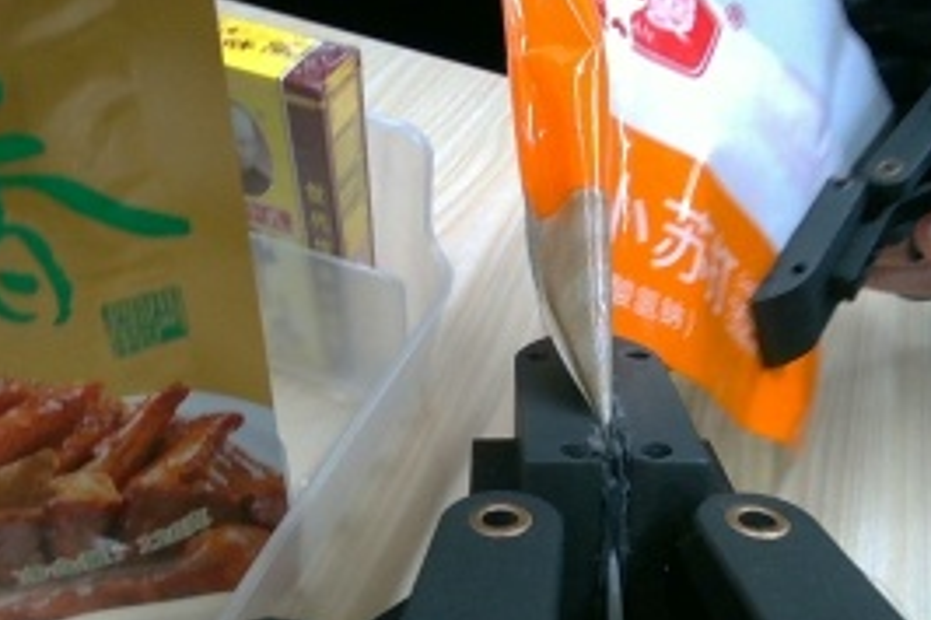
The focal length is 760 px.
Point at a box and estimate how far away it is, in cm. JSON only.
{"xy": [295, 89], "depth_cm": 19.9}
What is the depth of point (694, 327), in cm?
16.0
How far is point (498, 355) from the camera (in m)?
0.310
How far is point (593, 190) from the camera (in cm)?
9.1
